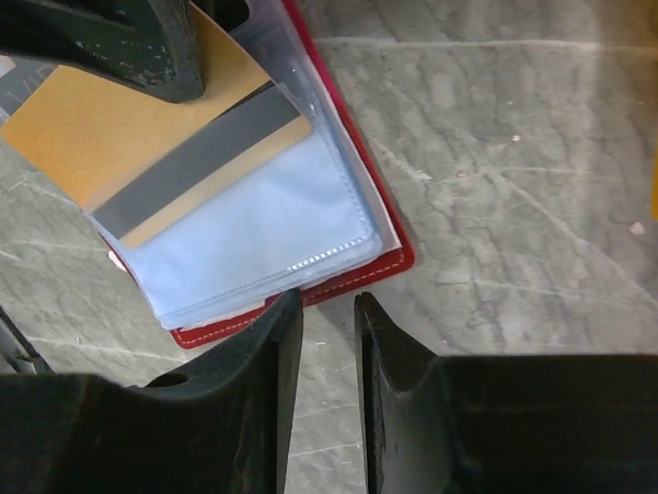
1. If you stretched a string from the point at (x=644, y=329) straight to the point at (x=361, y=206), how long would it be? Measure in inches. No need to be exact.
4 inches
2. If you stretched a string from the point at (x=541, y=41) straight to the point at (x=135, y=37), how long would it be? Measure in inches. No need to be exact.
4 inches
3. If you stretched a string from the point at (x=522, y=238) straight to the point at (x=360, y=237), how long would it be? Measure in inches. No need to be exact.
2 inches
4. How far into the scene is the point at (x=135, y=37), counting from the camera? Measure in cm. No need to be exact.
8 centimeters
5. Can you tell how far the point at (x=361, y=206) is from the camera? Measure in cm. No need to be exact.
13 centimeters
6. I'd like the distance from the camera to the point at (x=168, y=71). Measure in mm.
91 millimeters
